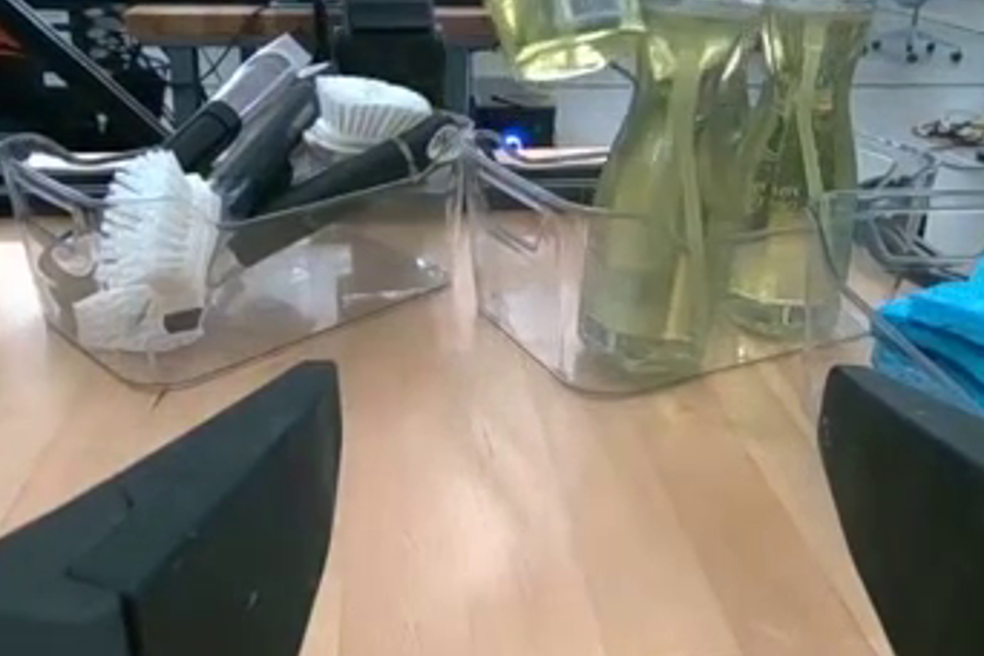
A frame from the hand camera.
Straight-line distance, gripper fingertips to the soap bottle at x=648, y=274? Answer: Something like 38.9 centimeters.
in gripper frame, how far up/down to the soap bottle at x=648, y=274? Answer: Shift 12.0 centimeters down.
